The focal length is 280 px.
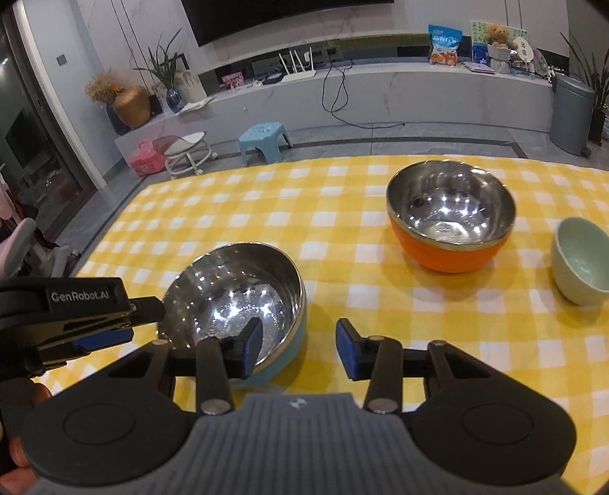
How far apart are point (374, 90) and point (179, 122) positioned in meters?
1.261

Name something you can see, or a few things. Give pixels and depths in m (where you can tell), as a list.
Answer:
- blue stool [265, 139]: 1.249 m
- yellow checked tablecloth [342, 213]: 0.359 m
- white rolling stool [188, 151]: 1.386 m
- small pale green bowl [583, 259]
- pink case [142, 158]: 1.642 m
- grey bin [571, 114]

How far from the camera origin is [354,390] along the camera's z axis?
0.213 metres

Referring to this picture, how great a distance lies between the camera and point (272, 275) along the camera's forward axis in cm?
24.5

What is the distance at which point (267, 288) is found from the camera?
0.246 metres

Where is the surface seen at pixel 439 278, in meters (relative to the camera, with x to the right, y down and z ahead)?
(0.137, 0.021, 0.260)

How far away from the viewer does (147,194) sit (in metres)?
0.569

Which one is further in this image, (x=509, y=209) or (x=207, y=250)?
(x=207, y=250)

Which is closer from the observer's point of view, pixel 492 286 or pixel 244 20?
pixel 492 286

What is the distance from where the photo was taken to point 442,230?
0.257 m

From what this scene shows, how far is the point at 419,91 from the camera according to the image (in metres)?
1.202

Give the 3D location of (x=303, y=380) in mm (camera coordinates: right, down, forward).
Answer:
(3, 105, 230)

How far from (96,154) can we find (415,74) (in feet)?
8.186

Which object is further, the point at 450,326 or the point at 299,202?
the point at 299,202

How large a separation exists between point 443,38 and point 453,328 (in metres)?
1.648

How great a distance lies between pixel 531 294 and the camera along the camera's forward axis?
214mm

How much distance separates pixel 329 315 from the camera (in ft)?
0.873

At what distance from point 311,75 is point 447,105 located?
0.750m
